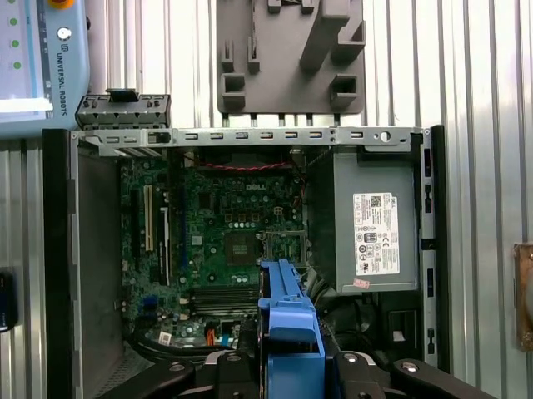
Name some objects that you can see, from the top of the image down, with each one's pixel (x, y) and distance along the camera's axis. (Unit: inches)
black plastic clip: [122, 96]; 12.7 in
gray power supply unit: [371, 214]; 12.2 in
green motherboard: [196, 238]; 17.4 in
small black device: [8, 310]; 17.1 in

